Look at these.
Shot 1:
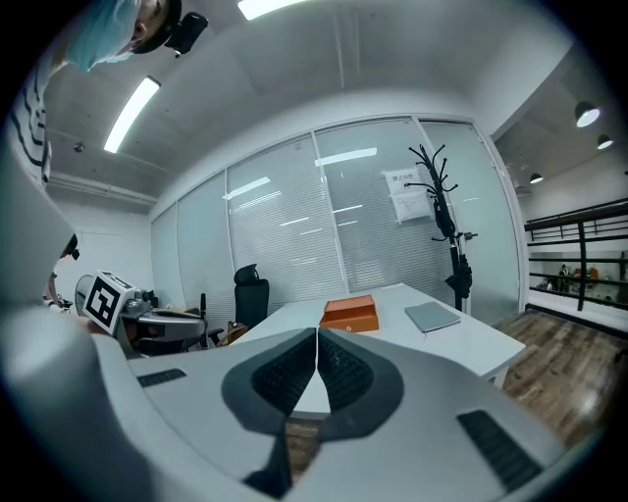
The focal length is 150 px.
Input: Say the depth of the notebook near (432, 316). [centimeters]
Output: around 46.1 centimetres
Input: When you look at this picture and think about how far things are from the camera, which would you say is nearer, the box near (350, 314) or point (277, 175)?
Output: the box near (350, 314)
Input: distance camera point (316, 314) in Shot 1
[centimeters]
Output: around 88.1 centimetres
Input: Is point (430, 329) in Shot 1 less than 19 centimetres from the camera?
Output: no
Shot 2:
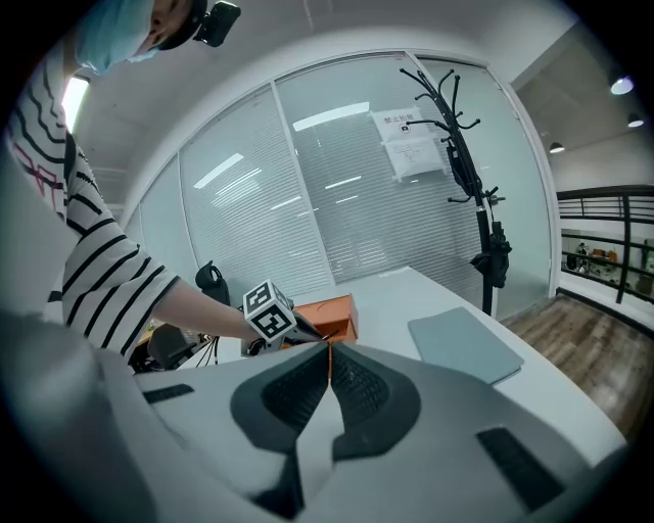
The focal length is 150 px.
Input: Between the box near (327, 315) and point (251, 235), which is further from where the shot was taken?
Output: point (251, 235)
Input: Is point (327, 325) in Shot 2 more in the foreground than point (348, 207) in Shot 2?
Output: yes
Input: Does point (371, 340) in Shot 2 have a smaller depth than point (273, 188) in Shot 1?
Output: yes
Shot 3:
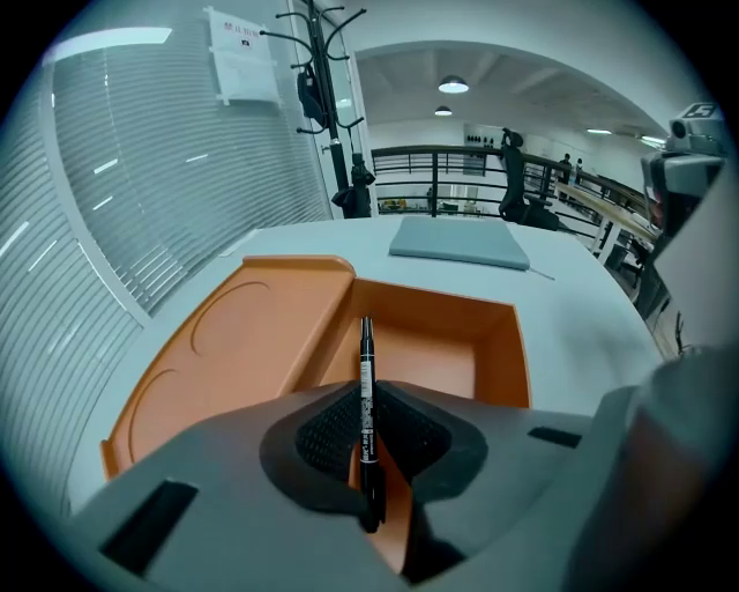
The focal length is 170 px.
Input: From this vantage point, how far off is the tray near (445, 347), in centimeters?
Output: around 14.6 centimetres
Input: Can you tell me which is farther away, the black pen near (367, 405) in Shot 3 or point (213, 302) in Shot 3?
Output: point (213, 302) in Shot 3
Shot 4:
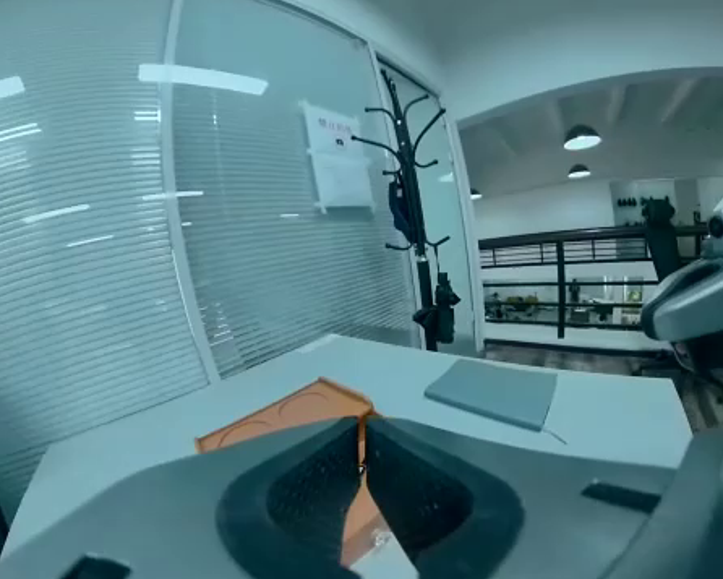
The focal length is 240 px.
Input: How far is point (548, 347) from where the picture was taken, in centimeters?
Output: around 185.9 centimetres
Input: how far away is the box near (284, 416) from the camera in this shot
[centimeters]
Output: around 35.5 centimetres
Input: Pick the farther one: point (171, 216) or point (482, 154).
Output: point (482, 154)
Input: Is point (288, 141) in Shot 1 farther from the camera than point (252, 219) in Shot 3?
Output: yes
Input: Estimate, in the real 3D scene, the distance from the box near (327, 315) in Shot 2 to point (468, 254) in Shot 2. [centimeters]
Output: around 99.4 centimetres
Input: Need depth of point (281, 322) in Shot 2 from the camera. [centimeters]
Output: around 25.2 centimetres
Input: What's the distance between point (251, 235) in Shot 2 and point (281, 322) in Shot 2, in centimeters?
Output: around 90.8 centimetres
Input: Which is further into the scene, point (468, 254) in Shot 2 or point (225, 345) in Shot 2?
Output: point (468, 254) in Shot 2
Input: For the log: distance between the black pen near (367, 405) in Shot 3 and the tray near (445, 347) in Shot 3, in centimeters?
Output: around 8.7 centimetres
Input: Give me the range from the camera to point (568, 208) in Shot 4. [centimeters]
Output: around 333.5 centimetres
